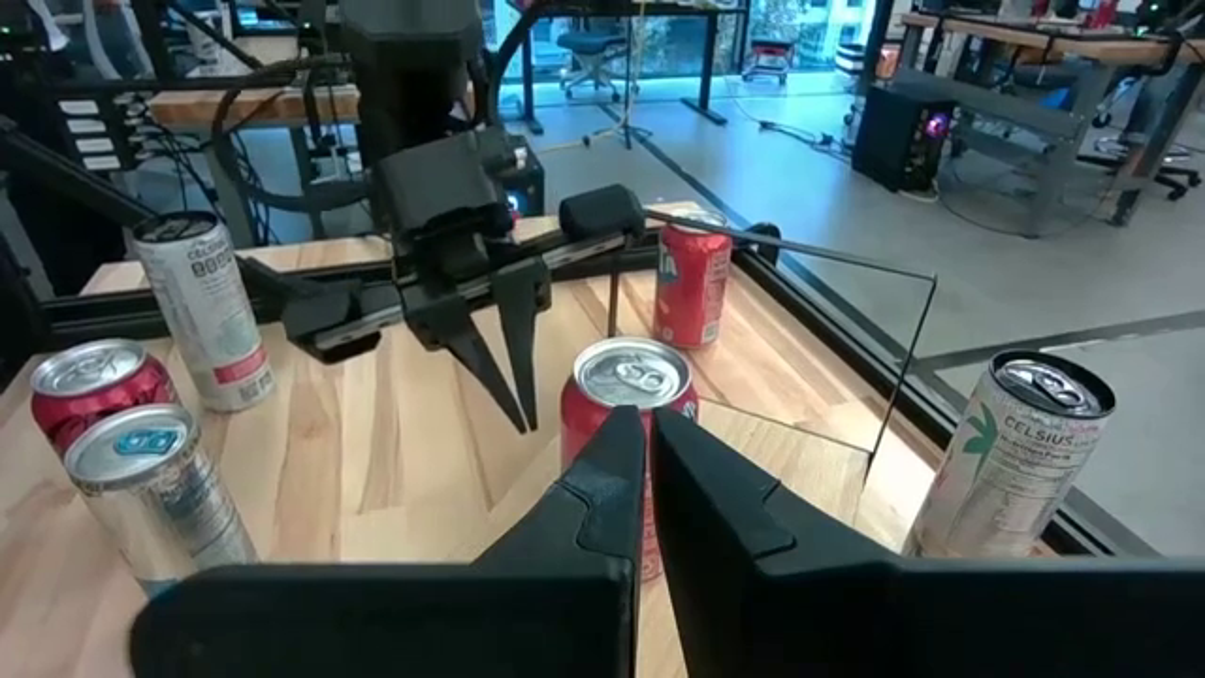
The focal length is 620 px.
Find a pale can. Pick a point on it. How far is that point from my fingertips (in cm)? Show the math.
Where the fingertips would meet: pixel (656, 442), depth ~ 10.9 cm
Pale can: pixel (181, 242), depth ~ 42.4 cm
Forward = object depth - fingertip depth = 42.4 - 10.9 = 31.5 cm
Right of the fingertips ~ -29.7 cm
Down from the fingertips ~ -8.5 cm
Straight-line distance = sqrt(forward**2 + right**2 + down**2) = sqrt(31.5**2 + (-29.7)**2 + (-8.5)**2) = 44.1 cm
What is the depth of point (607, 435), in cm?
9.2
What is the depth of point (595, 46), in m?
4.638
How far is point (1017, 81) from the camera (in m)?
3.358
